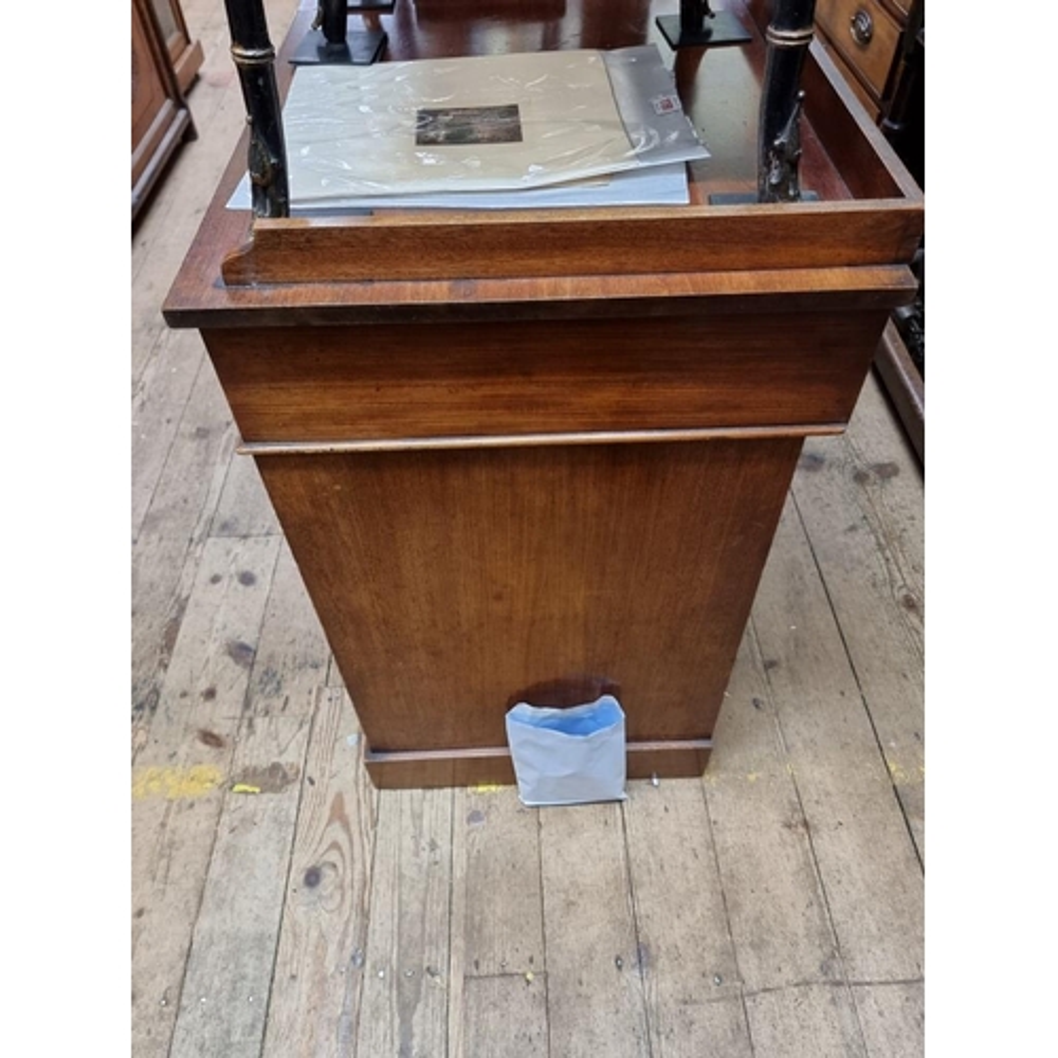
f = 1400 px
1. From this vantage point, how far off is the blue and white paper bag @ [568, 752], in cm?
189.3 cm
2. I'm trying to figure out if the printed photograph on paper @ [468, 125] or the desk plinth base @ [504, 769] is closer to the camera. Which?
the printed photograph on paper
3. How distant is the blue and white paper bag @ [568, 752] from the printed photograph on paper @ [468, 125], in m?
0.836 m
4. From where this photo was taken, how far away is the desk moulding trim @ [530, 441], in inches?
58.0 in
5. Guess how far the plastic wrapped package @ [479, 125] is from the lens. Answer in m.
1.521 m
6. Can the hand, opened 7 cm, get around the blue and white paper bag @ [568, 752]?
no
